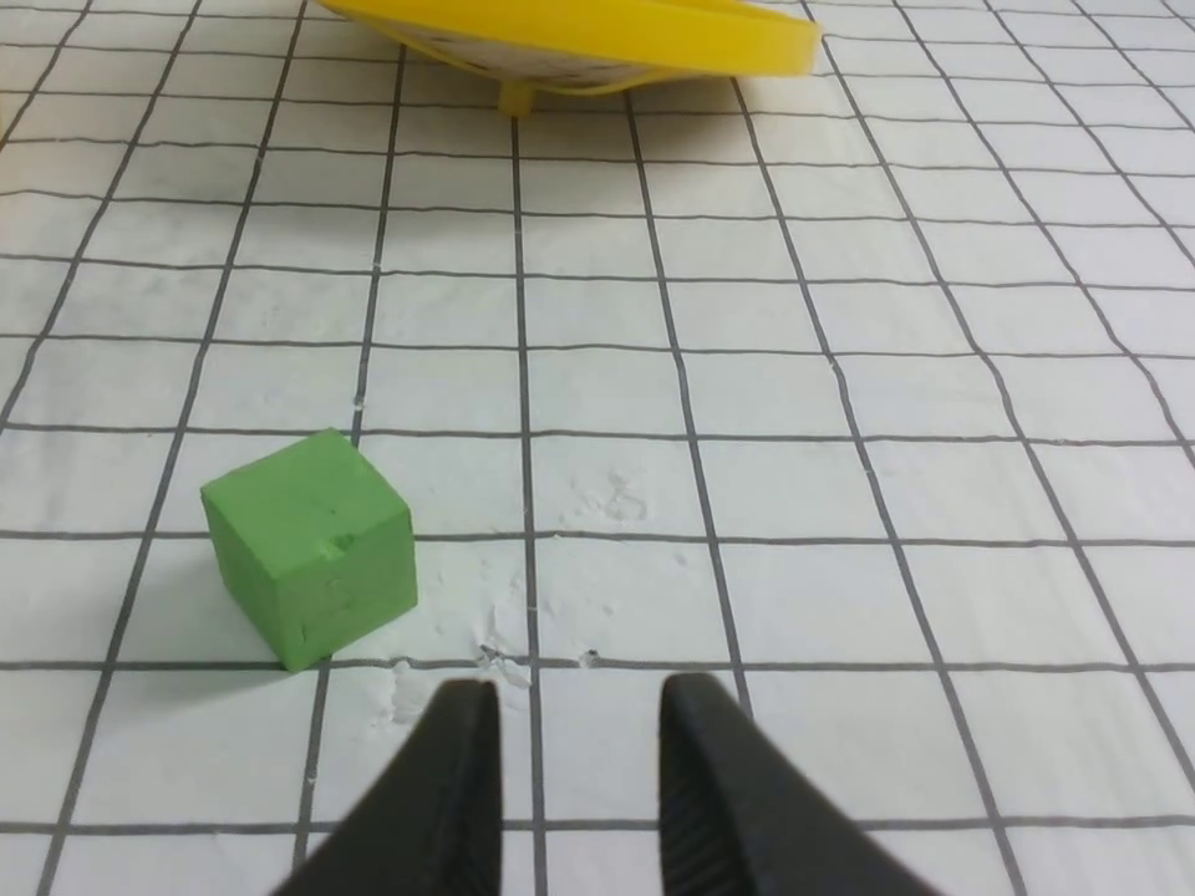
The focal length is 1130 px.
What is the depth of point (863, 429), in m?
0.322
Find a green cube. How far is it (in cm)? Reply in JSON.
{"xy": [313, 546], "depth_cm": 23.8}
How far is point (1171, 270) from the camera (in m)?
0.387
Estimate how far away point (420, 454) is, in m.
0.309
